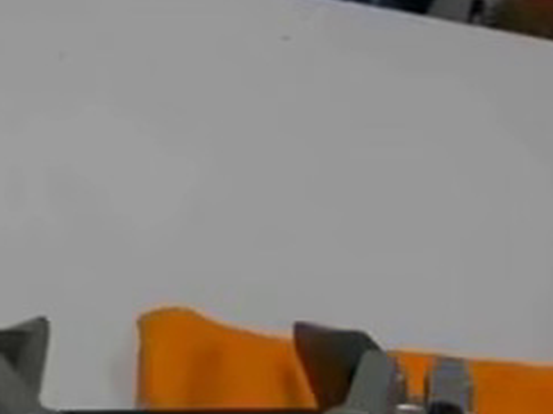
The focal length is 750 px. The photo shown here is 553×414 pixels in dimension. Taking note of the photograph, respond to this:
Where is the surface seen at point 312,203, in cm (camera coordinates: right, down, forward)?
(1.3, -0.2, 31.7)

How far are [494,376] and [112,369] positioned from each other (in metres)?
0.131

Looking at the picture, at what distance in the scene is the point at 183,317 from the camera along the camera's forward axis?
0.242m

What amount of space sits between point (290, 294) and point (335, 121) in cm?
12.4

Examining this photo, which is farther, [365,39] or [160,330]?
[365,39]

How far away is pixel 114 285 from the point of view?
24.6 centimetres

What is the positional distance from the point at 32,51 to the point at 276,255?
0.149m

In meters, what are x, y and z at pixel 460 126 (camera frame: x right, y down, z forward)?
(0.093, -0.043, 0.410)

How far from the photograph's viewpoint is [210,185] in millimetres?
302

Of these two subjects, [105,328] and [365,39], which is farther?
[365,39]

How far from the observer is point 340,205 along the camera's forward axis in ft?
1.055

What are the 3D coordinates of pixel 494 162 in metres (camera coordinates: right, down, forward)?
(0.104, -0.023, 0.393)

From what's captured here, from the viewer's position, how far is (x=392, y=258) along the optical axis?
0.308 m

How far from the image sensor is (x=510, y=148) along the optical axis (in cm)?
40.9

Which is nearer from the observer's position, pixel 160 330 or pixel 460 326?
pixel 160 330

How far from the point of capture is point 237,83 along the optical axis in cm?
36.8

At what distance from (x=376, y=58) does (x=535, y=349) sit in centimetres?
19.9

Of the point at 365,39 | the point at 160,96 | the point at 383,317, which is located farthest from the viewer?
the point at 365,39

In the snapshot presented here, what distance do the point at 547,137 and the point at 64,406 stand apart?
309 millimetres

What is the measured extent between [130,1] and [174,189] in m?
0.152

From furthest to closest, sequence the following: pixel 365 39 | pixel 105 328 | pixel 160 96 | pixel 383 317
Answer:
1. pixel 365 39
2. pixel 160 96
3. pixel 383 317
4. pixel 105 328

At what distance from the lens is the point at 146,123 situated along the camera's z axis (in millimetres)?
318

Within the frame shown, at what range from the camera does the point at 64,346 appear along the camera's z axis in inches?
8.71
